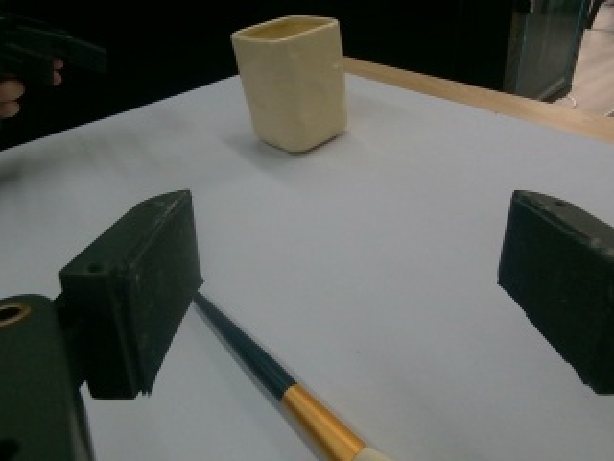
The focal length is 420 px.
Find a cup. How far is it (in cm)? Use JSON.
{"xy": [286, 48], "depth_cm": 35.2}
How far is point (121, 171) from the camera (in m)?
0.439
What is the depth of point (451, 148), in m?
0.393
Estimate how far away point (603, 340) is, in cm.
7.3
